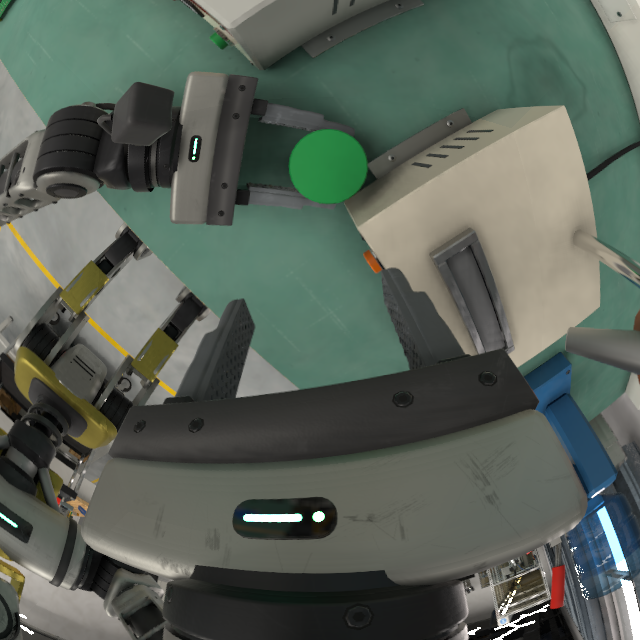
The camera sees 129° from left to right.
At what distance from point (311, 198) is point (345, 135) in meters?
0.05

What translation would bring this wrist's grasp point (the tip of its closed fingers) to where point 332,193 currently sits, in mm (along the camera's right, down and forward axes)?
(12, -79, 37)

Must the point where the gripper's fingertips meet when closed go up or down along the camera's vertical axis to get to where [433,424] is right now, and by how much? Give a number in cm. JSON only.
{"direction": "down", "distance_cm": 3.2}

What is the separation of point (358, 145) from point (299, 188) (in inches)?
2.06

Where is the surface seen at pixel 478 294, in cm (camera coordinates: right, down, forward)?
(12.3, -2.0, 19.6)

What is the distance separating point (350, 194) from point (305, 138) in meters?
0.05

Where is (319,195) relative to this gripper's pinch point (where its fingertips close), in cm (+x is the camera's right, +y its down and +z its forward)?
(0.3, -7.8, 3.8)

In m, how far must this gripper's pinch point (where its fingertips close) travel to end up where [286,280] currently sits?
0.16

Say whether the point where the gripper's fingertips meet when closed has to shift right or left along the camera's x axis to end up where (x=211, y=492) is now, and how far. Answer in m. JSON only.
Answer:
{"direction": "left", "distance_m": 0.019}

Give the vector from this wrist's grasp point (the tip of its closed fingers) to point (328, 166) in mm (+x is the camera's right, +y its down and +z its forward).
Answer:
(9, -96, 26)

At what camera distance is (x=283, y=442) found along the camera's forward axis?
0.182ft

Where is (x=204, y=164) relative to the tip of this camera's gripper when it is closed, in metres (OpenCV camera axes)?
(-0.075, -0.094, 0.008)

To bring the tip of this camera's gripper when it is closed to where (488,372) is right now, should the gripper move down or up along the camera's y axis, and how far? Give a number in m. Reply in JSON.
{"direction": "down", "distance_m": 0.023}

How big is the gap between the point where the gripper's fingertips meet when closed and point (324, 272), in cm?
15.2

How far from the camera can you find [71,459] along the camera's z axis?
1.98 metres

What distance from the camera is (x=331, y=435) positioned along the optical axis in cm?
5.5

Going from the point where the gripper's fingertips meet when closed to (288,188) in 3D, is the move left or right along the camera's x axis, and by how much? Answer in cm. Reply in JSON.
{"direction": "left", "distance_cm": 2.3}

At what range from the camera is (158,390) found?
1575 mm

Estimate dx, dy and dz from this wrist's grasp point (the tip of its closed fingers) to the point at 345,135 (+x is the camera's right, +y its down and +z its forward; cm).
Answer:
(2.0, -11.5, 1.3)

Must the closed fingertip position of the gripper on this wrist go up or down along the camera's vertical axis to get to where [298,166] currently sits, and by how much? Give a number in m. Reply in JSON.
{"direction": "up", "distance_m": 0.096}
